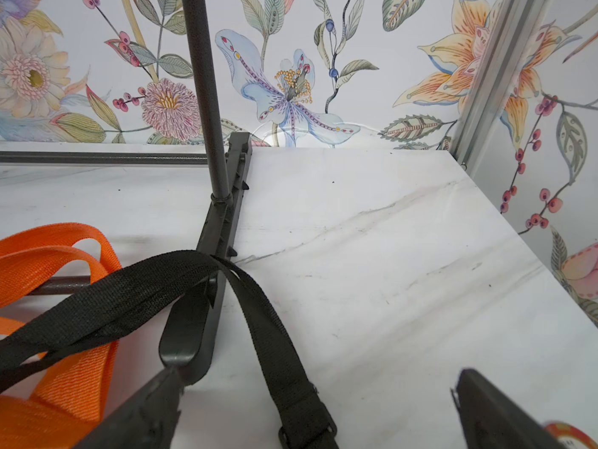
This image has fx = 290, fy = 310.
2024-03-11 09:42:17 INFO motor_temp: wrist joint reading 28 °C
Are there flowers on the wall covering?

Yes, there are.

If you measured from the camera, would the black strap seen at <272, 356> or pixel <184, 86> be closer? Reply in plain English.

That would be the black strap seen at <272, 356>.

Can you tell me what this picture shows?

A white marble-patterned surface holds a dark stand and orange and black straps, with floral-patterned panels behind and blurry gripper tips at the bottom edge.

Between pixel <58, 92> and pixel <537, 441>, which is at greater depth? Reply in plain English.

Pixel <58, 92> is the farther one.

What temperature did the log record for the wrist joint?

The log recorded 28 °C for the wrist joint.

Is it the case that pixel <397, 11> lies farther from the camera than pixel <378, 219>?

Yes

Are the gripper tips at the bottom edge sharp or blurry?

Blurry.

